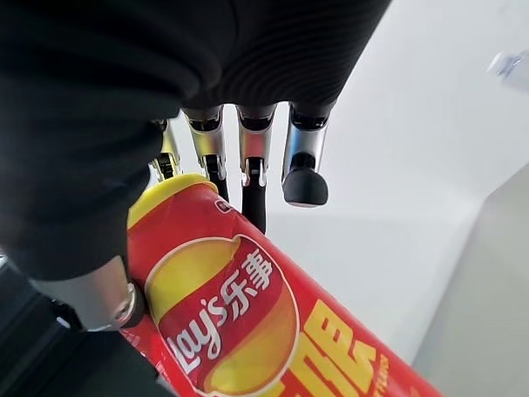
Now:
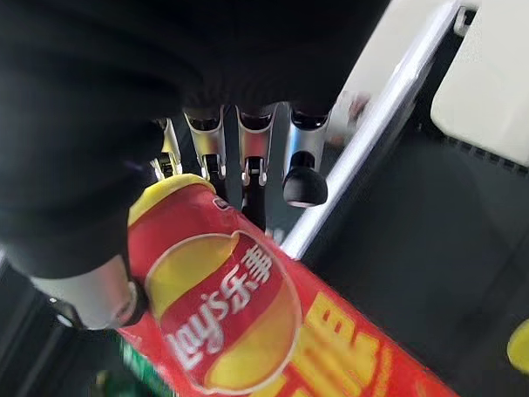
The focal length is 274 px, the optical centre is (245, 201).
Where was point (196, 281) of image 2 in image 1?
moved
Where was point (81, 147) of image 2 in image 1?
on the gripper
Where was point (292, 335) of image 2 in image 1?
moved
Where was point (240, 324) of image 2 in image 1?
moved
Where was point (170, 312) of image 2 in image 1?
moved
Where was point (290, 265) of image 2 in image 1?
on the gripper
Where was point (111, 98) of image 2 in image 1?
on the gripper
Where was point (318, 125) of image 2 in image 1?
on the gripper
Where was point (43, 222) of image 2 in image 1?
on the gripper
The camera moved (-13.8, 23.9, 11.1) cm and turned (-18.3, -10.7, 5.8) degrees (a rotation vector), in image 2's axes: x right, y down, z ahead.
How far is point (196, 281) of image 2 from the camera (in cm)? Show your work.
In image 1: it moved, so can't triangulate
Depth ≈ 8.9 cm
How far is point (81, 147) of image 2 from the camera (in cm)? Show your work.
In image 1: it moves with the camera, so can't triangulate
Depth ≈ 5.1 cm
